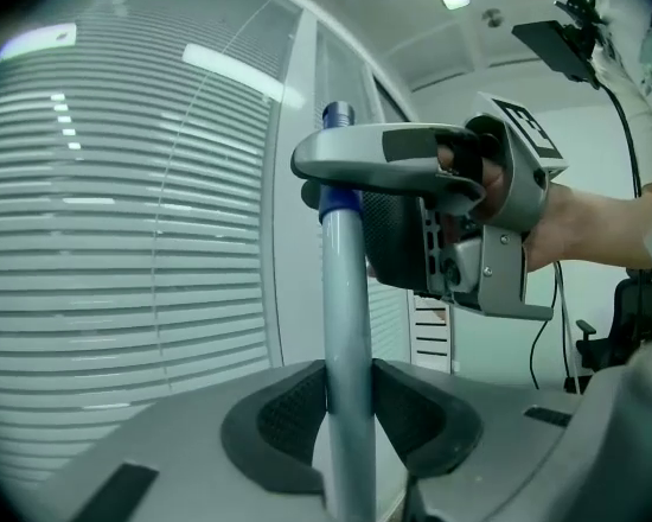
Q: I'd like the distance from the camera to the spot at (288, 224).
A: 12.0 in
Q: How far apart are the spot at (288, 224) and the spot at (205, 151) in real space, point to point?
A: 7.0 in
Q: Say the depth of the spot at (215, 235).
A: 9.1 in
Q: Is it more than 40 in from the camera to the spot at (391, 316)? Reply YES or NO.
A: NO
